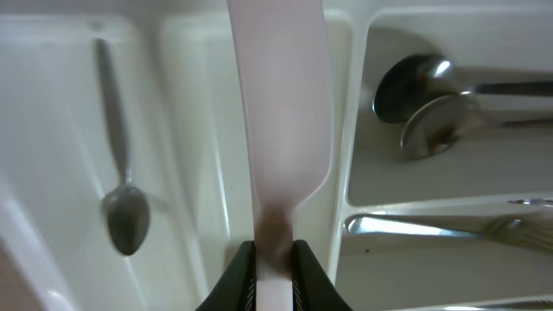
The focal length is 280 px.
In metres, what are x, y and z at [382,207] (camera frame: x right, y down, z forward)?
(0.080, 0.039, 0.214)

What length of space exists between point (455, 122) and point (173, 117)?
0.177 m

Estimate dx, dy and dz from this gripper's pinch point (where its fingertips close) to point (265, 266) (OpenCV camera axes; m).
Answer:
(-0.003, 0.005, 0.003)

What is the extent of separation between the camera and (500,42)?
165mm

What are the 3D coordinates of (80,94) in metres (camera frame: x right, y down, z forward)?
(-0.112, -0.035, 0.157)

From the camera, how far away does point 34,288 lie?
21.9 centimetres

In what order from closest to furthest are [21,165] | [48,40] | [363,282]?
[48,40]
[21,165]
[363,282]

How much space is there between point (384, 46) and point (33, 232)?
0.264 metres

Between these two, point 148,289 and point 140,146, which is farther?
point 148,289

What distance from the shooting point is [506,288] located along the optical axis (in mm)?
237

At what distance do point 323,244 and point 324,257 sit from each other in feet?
0.043

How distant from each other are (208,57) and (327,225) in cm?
14.5

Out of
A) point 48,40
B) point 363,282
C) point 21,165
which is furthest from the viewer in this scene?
point 363,282

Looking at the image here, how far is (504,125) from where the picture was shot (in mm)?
191

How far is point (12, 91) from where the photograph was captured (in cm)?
15.4

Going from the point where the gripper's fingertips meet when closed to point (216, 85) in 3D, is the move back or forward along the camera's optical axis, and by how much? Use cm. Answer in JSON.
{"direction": "forward", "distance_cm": 6.7}

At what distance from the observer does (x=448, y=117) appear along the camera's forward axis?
0.176 m

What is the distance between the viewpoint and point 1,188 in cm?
17.9

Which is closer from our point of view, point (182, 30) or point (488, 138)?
point (182, 30)

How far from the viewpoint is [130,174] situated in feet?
0.605

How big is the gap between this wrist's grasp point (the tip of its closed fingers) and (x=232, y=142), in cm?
9.9

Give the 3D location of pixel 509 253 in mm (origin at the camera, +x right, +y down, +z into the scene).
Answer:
(207, 87, 248)

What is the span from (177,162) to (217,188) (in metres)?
0.032

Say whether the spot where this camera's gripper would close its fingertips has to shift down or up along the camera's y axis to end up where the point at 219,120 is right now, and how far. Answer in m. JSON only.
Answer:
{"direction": "up", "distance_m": 0.056}

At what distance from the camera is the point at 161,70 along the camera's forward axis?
0.155 metres

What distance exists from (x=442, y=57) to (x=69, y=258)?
292 millimetres

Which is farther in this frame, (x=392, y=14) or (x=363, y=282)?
(x=363, y=282)
